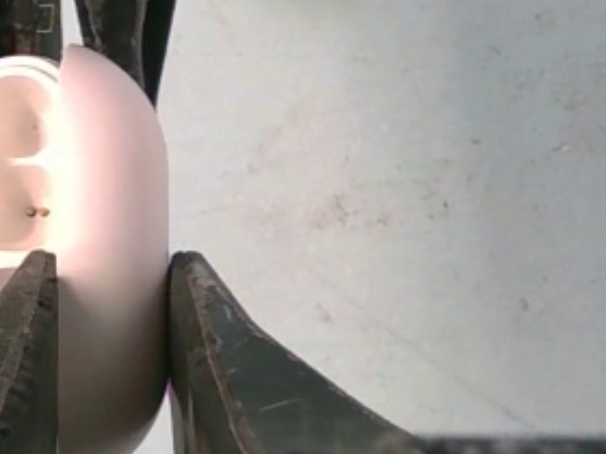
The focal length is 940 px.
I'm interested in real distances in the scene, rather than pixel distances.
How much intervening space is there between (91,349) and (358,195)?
9.48 inches

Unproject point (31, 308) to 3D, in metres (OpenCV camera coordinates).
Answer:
(-0.034, 0.010, 0.112)

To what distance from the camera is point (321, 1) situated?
0.373 metres

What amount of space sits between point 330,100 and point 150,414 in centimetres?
24.7

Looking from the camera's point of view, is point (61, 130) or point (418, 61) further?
point (418, 61)

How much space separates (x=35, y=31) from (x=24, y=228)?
265 millimetres

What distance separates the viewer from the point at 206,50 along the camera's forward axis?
0.373 m

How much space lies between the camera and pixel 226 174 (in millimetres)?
366

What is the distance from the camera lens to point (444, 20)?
1.204 ft

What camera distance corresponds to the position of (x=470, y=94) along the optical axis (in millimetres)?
361

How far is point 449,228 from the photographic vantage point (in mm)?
355

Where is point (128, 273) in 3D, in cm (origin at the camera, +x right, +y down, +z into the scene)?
(-2.4, 0.6, 12.8)

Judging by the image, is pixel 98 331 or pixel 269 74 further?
pixel 269 74

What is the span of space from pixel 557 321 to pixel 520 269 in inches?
0.83

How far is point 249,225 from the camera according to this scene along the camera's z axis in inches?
14.24

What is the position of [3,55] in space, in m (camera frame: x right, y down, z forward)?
(-0.130, -0.075, 0.387)

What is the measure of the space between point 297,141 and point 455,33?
0.072 metres

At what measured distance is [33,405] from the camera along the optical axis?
85 millimetres

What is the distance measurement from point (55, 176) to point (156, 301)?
24 millimetres

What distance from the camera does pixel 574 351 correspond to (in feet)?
1.130
